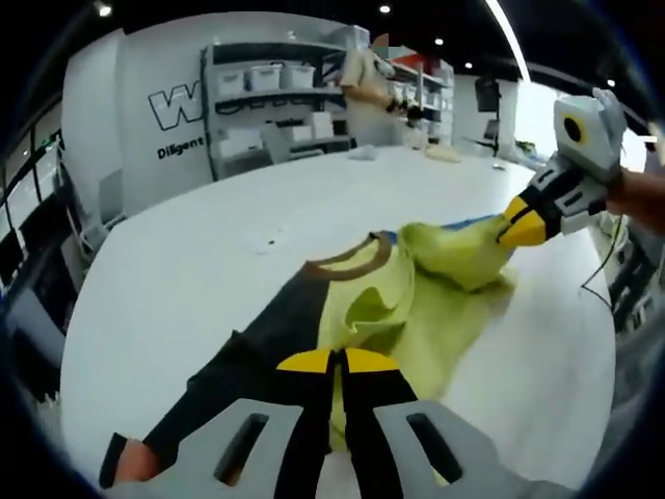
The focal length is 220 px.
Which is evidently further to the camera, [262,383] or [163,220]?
[163,220]

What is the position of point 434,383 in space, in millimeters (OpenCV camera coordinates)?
(83, 114, 150)

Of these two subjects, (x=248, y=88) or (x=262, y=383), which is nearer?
(x=262, y=383)

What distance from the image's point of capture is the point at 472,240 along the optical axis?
0.19m

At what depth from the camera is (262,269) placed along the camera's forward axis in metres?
0.30

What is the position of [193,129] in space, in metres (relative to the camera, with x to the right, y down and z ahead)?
(-1.486, -1.234, 1.682)

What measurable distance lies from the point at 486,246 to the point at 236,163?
87.44 inches

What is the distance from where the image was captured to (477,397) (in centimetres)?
13.0

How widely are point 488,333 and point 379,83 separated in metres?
1.46

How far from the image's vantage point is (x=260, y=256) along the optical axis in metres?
0.32

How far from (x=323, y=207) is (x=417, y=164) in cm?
57.4

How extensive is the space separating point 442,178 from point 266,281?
664mm

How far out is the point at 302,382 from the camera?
0.07m

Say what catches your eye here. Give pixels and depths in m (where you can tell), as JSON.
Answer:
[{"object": "large white round table", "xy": [187, 270], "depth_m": 0.295}, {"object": "white wall", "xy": [135, 114]}]

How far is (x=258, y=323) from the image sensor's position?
215mm

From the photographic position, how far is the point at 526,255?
29.8cm

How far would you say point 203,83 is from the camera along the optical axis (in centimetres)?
147.1

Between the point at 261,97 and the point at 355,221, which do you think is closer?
the point at 355,221
